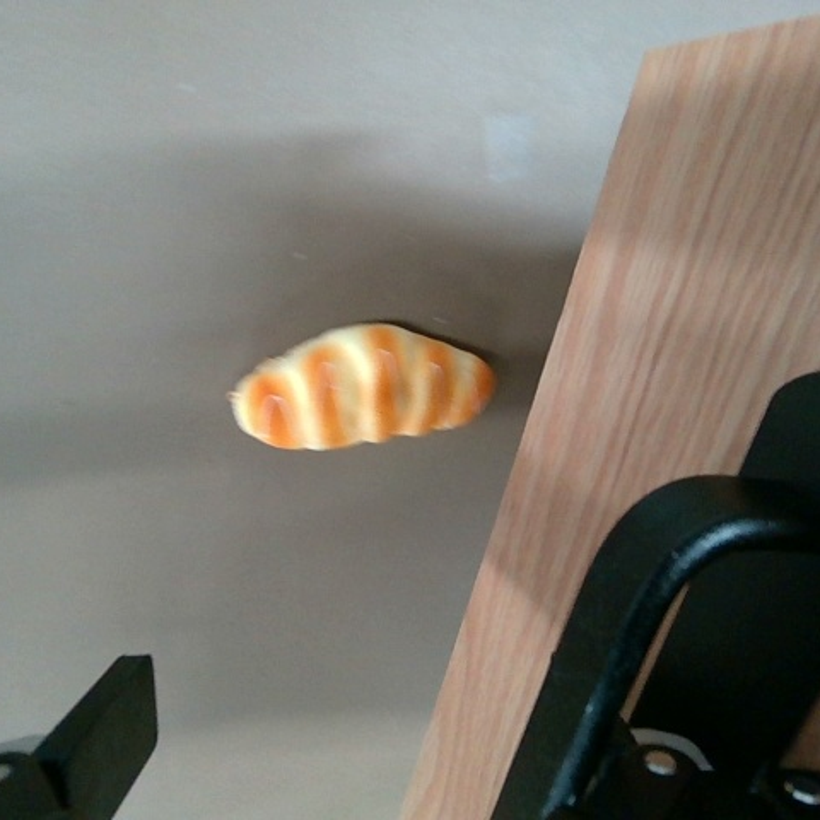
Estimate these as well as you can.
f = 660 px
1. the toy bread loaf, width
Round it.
6 cm, roughly.
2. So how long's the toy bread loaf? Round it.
Around 13 cm, longest side.
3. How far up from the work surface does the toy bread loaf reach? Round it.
I'd say 4 cm.
